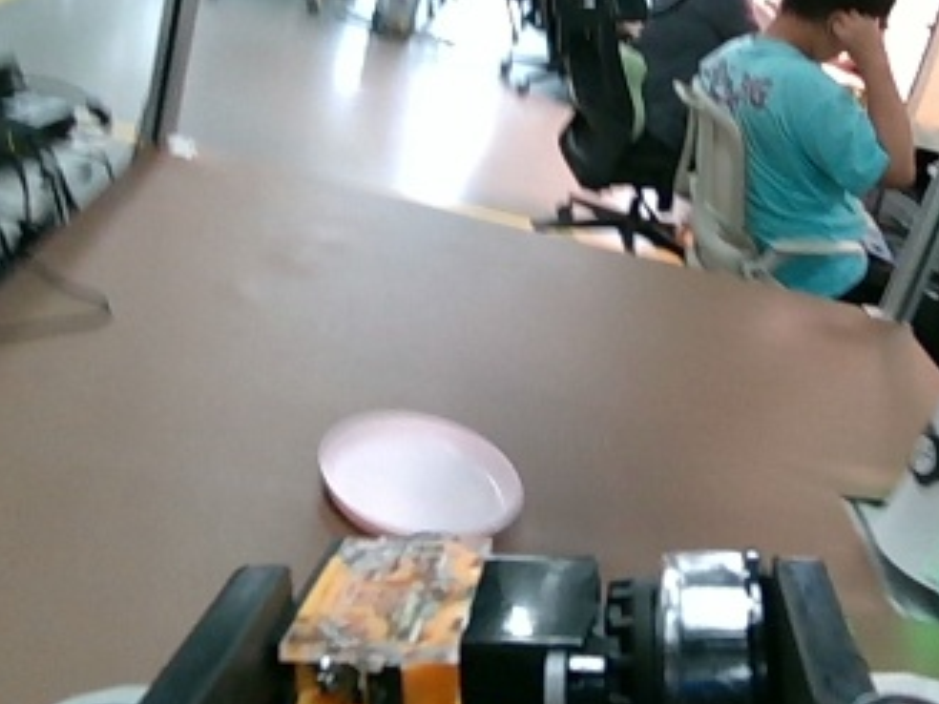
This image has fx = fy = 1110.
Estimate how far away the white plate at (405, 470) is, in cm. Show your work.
Real size ~ 18.5 cm
Edges: (322, 473), (516, 473)
Apparent size = 516 - 322 = 194 px
Depth = focal length * real size / apparent size = 1110 * 18.5 / 194 = 105.9 cm
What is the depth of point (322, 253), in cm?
143.9
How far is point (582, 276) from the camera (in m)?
1.619
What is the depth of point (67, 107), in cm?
151.0
